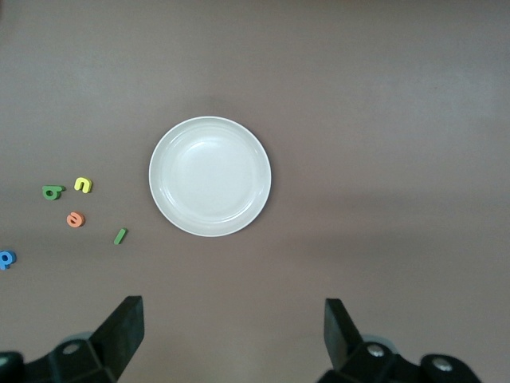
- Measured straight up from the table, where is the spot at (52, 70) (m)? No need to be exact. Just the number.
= 0.00
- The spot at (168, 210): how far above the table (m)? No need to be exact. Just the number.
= 0.02
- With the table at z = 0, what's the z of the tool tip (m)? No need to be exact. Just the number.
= 0.38
